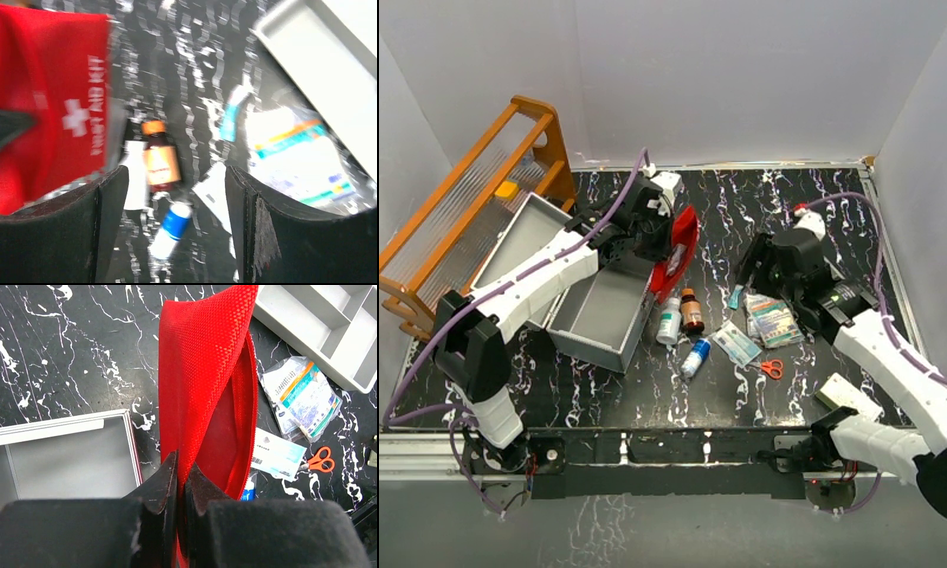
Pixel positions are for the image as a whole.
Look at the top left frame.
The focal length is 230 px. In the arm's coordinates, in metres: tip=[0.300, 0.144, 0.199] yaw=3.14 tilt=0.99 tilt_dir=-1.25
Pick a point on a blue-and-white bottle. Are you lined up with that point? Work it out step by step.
Blue-and-white bottle: at (171, 227)
Spot straight below the gripper: (237, 160)
Gap right in the picture ≈ -0.084 m
Gap up in the picture ≈ -0.092 m
Picture right, in the arm's axes = (cos(yaw), sin(yaw)) = (cos(3.14), sin(3.14)) = (-1.000, 0.002)
Picture up, in the arm's axes = (-sin(yaw), cos(yaw)) = (-0.002, -1.000)
Move = gap right * picture right + gap up * picture up = -0.084 * (-1.000, 0.002) + (-0.092) * (-0.002, -1.000) = (0.084, 0.092) m
New position = tip + move = (0.300, 0.144) + (0.084, 0.092) = (0.384, 0.236) m
Distance to move = sqrt(0.084^2 + 0.092^2) = 0.125 m
Lined up (within 0.02 m)? 0.125 >= 0.02, so no
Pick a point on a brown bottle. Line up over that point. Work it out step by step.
Brown bottle: at (158, 159)
Spot straight below the gripper: (237, 160)
Gap right in the picture ≈ -0.100 m
Gap up in the picture ≈ 0.001 m
Picture right, in the arm's axes = (cos(yaw), sin(yaw)) = (cos(3.14), sin(3.14)) = (-1.000, 0.002)
Picture up, in the arm's axes = (-sin(yaw), cos(yaw)) = (-0.002, -1.000)
Move = gap right * picture right + gap up * picture up = -0.100 * (-1.000, 0.002) + 0.001 * (-0.002, -1.000) = (0.100, -0.001) m
New position = tip + move = (0.300, 0.144) + (0.100, -0.001) = (0.400, 0.143) m
Distance to move = sqrt(0.100^2 + (-0.001)^2) = 0.100 m
Lined up already (within 0.02 m)? 0.100 >= 0.02, so no
